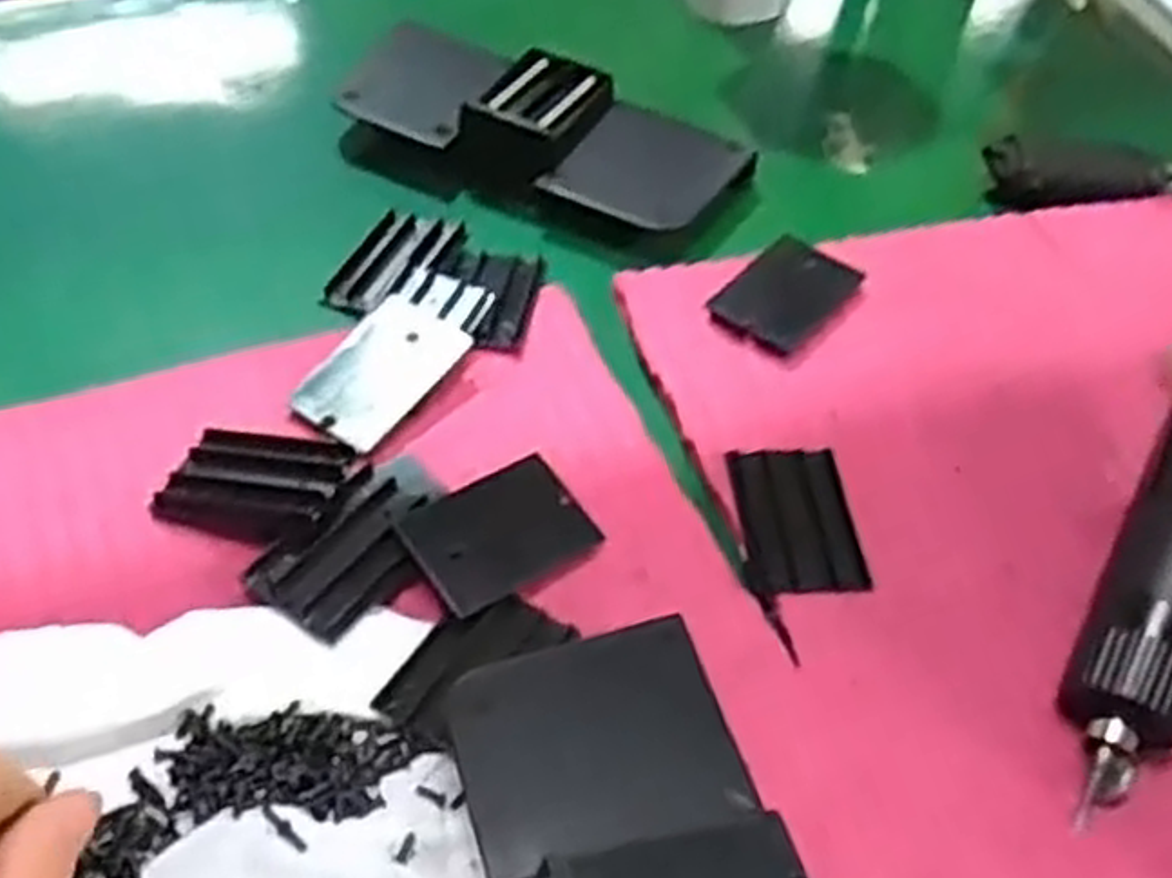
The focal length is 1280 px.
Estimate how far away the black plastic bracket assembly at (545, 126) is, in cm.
51.4
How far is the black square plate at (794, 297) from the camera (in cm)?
46.3
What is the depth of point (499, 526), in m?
0.377
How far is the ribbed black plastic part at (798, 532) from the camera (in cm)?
39.9
